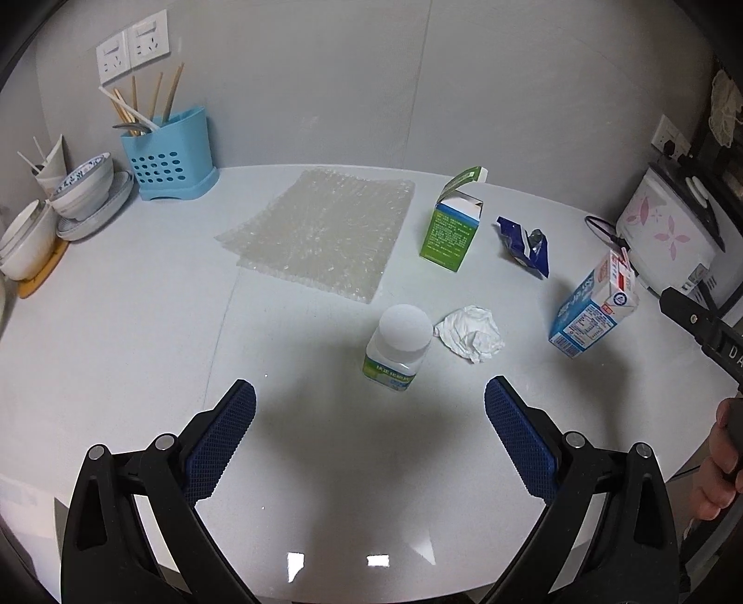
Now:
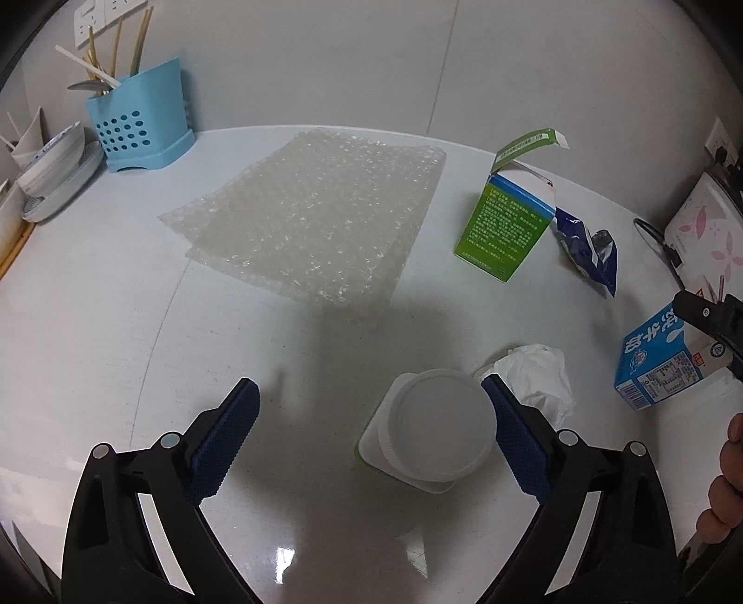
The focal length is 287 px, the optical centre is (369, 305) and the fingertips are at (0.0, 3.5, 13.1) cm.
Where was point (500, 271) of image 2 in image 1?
[451, 265]
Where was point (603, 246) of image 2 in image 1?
[538, 242]
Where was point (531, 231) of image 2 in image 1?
[466, 236]
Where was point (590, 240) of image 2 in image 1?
[525, 238]
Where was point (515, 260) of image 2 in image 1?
[459, 256]
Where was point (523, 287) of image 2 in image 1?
[472, 275]
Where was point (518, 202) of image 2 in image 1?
[455, 219]
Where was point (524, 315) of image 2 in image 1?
[472, 293]
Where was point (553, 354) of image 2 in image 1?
[483, 310]
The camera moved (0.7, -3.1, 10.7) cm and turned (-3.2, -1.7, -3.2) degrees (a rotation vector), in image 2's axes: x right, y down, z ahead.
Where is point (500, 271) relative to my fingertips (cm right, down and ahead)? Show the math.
In image 1: (451, 265)
Lens distortion: too large to triangulate
Depth ≈ 19.6 cm
Right of the camera ≈ 9.8 cm
Down from the camera ≈ -2.5 cm
From the fingertips = (right, down, depth) - fingertips = (9.8, -2.5, 19.6) - (0.0, 3.5, 13.1) = (9.8, -6.0, 6.5) cm
Between the fingers? no
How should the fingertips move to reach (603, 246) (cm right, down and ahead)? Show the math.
In image 1: (538, 242)
Lens distortion: too large to triangulate
Depth ≈ 20.2 cm
Right of the camera ≈ 22.6 cm
Down from the camera ≈ -5.6 cm
From the fingertips = (right, down, depth) - fingertips = (22.6, -5.6, 20.2) - (0.0, 3.5, 13.1) = (22.6, -9.1, 7.1) cm
Between the fingers? no
